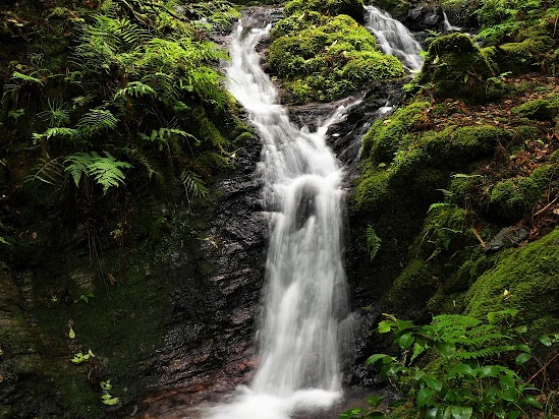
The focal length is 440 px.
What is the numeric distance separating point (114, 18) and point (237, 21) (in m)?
5.12

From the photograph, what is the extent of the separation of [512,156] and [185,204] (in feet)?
13.1

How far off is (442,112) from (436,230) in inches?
74.2

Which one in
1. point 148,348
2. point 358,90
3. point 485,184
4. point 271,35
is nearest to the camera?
point 485,184

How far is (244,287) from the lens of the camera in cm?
570

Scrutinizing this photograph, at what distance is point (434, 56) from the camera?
6.19 m

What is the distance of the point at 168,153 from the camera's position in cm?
583

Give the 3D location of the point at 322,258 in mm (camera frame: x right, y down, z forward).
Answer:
(567, 640, 5709)

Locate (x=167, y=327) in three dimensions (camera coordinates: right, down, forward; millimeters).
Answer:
(-1302, 1394, 5338)

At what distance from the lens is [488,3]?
8.85 metres

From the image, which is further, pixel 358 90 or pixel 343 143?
pixel 358 90

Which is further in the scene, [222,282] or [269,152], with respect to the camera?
[269,152]

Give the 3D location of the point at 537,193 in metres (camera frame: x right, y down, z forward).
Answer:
(2.40, -0.15, 3.93)

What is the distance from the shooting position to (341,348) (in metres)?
5.08

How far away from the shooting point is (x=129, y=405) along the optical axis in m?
4.82

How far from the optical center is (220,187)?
6.22 m

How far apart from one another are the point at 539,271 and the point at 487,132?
205 centimetres

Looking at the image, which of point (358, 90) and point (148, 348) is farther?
point (358, 90)

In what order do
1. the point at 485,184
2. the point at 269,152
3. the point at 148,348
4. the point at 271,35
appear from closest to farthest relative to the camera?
the point at 485,184, the point at 148,348, the point at 269,152, the point at 271,35

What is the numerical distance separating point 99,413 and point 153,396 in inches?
20.9

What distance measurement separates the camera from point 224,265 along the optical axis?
5753 mm

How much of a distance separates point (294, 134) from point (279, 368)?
3.73m

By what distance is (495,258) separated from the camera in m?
3.80
